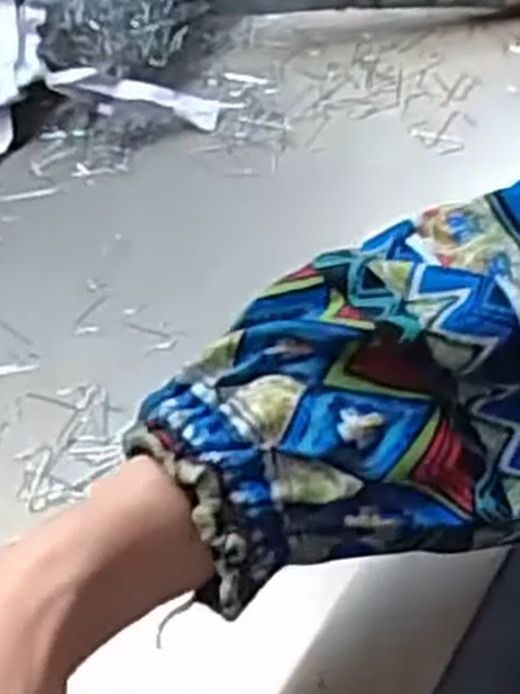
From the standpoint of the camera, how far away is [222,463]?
0.301 m

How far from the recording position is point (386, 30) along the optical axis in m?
0.660

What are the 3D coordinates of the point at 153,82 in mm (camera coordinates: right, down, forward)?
(-63, -159, 654)

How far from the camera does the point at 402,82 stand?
0.628 m

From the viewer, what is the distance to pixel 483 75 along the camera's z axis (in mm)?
624

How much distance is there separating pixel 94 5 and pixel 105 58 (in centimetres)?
3.0

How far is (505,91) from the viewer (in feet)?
2.008

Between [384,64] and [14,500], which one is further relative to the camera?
[384,64]

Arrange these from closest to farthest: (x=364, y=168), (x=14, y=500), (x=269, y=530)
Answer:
(x=269, y=530) < (x=14, y=500) < (x=364, y=168)

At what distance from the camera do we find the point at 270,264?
0.568m

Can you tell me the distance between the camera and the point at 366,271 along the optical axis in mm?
329

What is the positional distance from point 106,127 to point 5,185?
6.7cm

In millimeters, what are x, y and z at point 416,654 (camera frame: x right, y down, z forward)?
(60, 118, 401)

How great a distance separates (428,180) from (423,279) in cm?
28.7

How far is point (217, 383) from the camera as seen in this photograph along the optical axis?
319 mm

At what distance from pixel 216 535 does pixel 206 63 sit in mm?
444

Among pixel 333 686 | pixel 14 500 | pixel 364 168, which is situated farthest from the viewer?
pixel 364 168

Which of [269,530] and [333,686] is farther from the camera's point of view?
[333,686]

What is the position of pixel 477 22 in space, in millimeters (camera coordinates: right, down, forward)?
(134, -198, 653)

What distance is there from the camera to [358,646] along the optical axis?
405 millimetres

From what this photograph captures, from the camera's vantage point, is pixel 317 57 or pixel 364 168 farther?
pixel 317 57

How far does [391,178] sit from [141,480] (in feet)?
1.102
